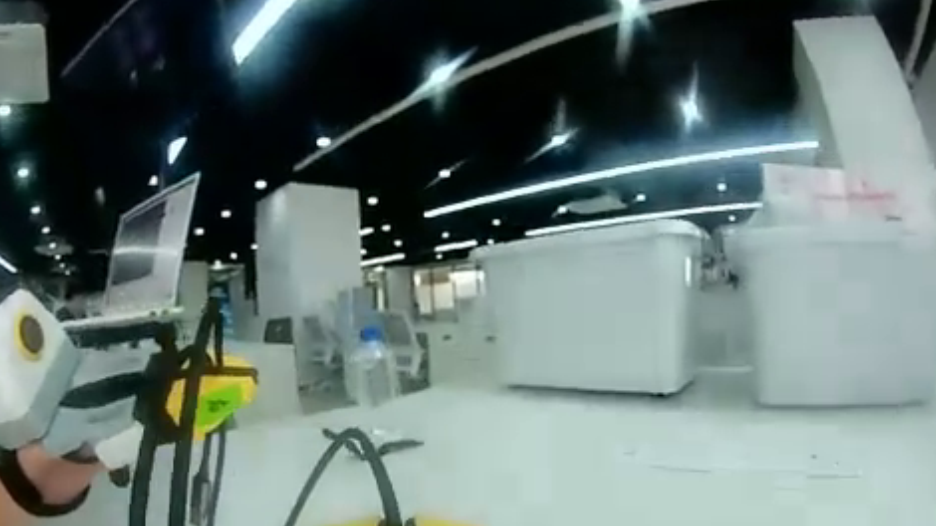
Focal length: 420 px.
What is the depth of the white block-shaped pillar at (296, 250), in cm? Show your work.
True span ≈ 129.1 cm
Edges: (257, 252), (359, 249)
Span in pixels = √((359 - 257)² + (252 - 249)²) = 102 px
Depth = focal length · true span / span in pixels = 420 · 129.1 / 102 = 531.6 cm
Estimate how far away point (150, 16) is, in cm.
53.6
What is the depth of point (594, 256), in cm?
63.0
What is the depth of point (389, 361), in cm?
56.2
